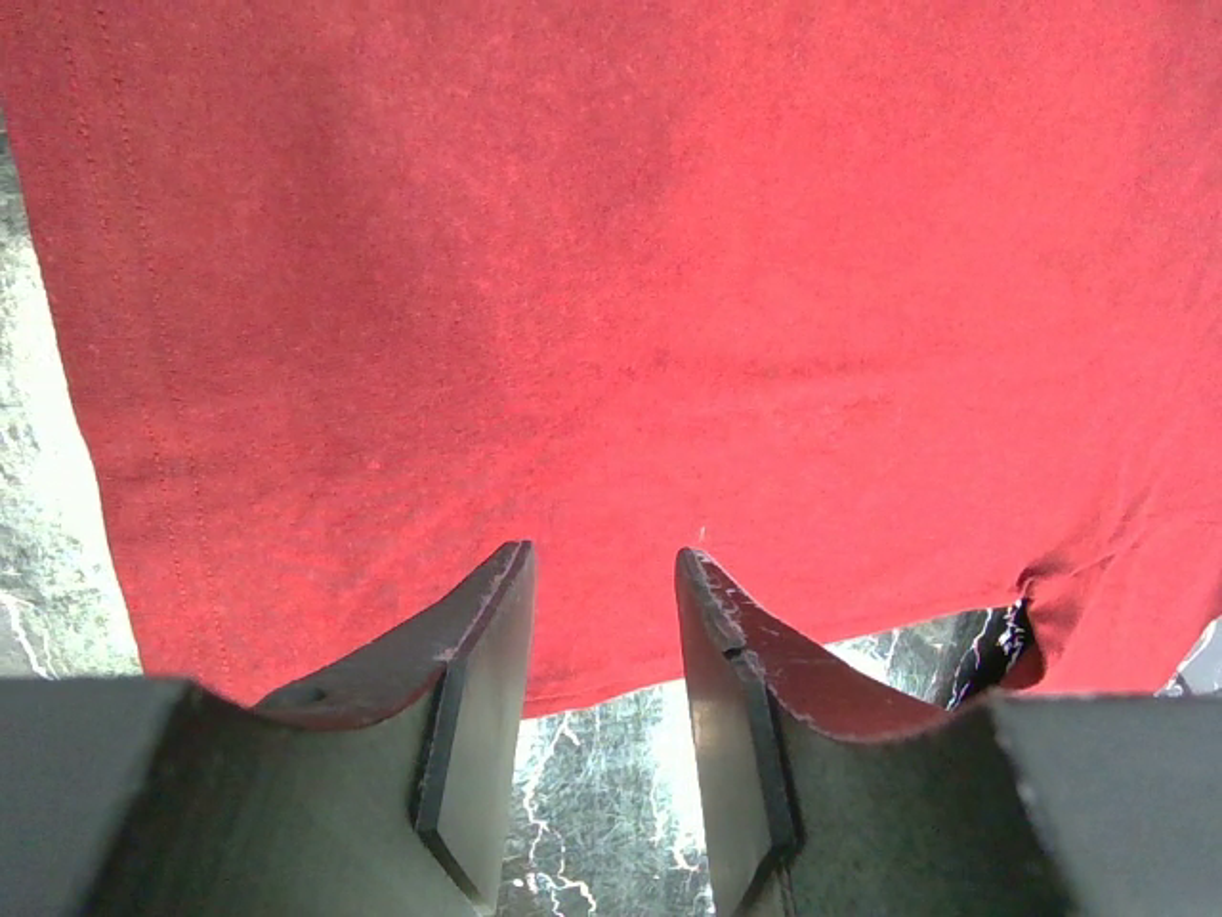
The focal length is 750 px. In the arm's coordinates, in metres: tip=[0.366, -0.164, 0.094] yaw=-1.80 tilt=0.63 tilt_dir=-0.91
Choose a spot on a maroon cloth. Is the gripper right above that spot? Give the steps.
Maroon cloth: at (821, 295)
Where the gripper would land: (491, 435)
Gap right in the image ≈ 0.112 m
Gap up in the image ≈ 0.034 m
Image right, in the arm's axes = (cos(yaw), sin(yaw)) = (cos(-1.80), sin(-1.80)) = (-0.227, -0.974)
Image up, in the arm's axes = (-sin(yaw), cos(yaw)) = (0.974, -0.227)
Move = gap right * image right + gap up * image up = 0.112 * (-0.227, -0.974) + 0.034 * (0.974, -0.227) = (0.008, -0.117) m
Target = tip + move = (0.366, -0.164) + (0.008, -0.117) = (0.374, -0.281) m
Distance to move = sqrt(0.008^2 + (-0.117)^2) = 0.117 m
Lined up (within 0.02 m)? 0.117 >= 0.02, so no
